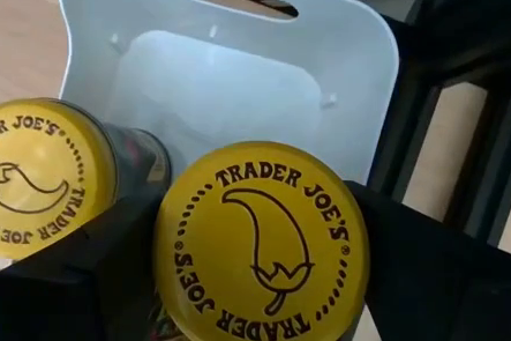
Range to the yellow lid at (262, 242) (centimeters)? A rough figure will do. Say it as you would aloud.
eight centimetres
